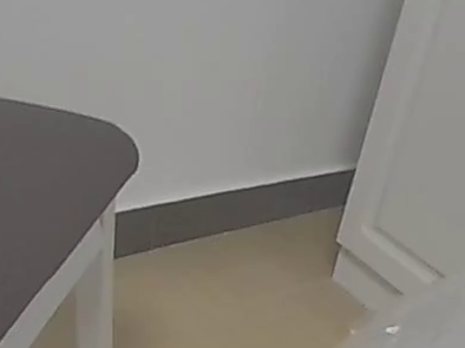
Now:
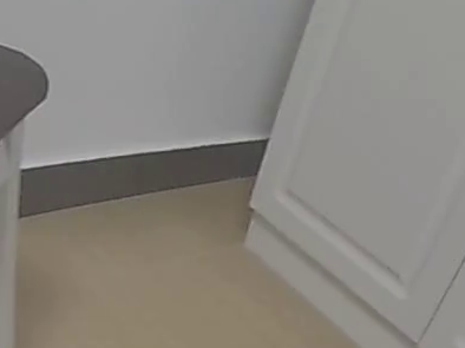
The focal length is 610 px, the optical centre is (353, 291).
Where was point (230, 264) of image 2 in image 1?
[319, 299]
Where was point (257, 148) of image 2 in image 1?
[343, 179]
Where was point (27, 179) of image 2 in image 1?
[119, 228]
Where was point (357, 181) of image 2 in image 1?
[445, 215]
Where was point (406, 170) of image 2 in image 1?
out of view
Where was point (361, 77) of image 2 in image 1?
[446, 110]
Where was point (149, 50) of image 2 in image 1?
[230, 89]
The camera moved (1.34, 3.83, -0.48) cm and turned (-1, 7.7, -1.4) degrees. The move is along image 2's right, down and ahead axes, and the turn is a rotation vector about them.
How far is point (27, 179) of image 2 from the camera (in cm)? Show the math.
Match in image 1: (119, 228)
Lens distortion: too large to triangulate
Depth by eye ≈ 91.2 cm
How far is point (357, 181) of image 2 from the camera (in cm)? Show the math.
Match in image 1: (445, 215)
Lens distortion: small
With the camera's turn undone = (445, 215) rotated by (1, -7.7, 1.4) degrees = (364, 206)
Disparity in y = 206 - 181 = 25 px
Pixels from centre = 206 - 291 = -85 px
Depth = (focal length · move down - pixels from centre · move ahead) / disparity = (610 · 3.83 - (-85) · (-0.48)) / 25 = (2336.3 - 40.8) / 25 = 2295.5 / 25 = 91.8 cm
